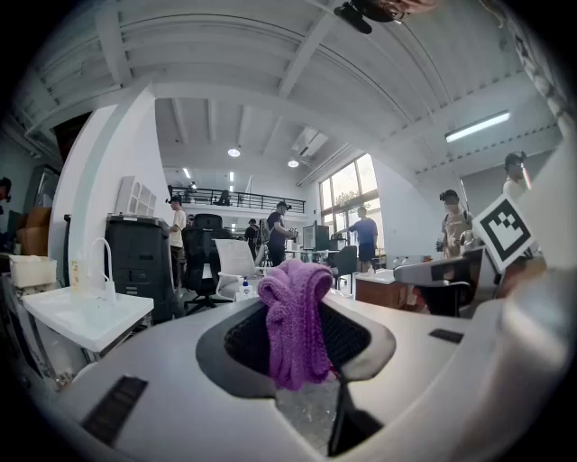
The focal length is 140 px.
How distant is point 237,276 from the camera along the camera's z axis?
941mm

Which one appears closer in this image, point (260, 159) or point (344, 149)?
point (344, 149)

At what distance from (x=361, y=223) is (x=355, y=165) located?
3.548 m

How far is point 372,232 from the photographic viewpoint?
100.21 inches

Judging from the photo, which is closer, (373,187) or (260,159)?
(373,187)

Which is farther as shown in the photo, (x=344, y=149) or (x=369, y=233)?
(x=344, y=149)

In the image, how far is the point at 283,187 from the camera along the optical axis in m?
7.201

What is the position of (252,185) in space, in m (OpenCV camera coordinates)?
(-1.913, -2.284, 6.649)

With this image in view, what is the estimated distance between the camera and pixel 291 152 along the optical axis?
6.256 m

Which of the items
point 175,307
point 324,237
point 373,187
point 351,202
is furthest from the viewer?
point 351,202

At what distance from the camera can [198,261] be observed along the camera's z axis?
48.35 inches

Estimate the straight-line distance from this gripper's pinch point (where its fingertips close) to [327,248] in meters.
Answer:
2.395

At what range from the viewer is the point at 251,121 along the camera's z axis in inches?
179.06

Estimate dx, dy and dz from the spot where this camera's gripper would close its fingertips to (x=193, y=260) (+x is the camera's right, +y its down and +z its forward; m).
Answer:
(-1.001, 0.258, 1.100)

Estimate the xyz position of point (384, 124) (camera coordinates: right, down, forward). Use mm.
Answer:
(1458, -1629, 1543)

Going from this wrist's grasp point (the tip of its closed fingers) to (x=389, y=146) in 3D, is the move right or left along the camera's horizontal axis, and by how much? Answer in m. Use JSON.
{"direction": "right", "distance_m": 1.697}

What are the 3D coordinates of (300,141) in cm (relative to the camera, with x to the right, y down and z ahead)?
(43.3, -372.2, 510.8)

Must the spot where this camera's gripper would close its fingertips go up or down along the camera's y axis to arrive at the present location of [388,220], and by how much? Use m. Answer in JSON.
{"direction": "up", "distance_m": 0.342}

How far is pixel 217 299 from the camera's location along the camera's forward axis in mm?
1509

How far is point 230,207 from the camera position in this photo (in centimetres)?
593.6

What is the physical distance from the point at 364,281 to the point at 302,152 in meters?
5.415

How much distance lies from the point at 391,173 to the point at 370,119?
8.882ft

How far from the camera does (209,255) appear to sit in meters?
1.280

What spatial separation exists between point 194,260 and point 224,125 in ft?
20.015

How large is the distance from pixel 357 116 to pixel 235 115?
5.045 metres

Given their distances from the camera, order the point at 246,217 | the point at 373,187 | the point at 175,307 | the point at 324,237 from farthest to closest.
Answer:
the point at 246,217 → the point at 373,187 → the point at 324,237 → the point at 175,307

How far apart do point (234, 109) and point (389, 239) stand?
7075mm
